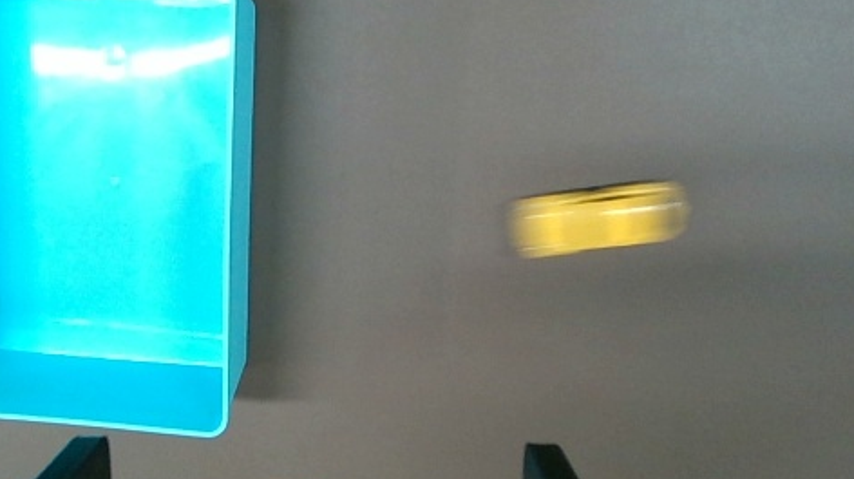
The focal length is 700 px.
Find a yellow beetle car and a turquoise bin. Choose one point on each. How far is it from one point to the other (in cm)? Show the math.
Yellow beetle car: pixel (632, 214), depth ≈ 53.5 cm
Turquoise bin: pixel (64, 93), depth ≈ 55.6 cm
Difference across the image ≈ 45.4 cm
Depth difference = 55.6 - 53.5 = 2.1 cm
Distance = sqrt(difference across the image^2 + depth difference^2) = sqrt(45.4^2 + 2.1^2) = 45.4 cm
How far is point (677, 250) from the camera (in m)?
0.549
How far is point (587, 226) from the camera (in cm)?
53.6
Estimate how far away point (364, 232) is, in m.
0.560
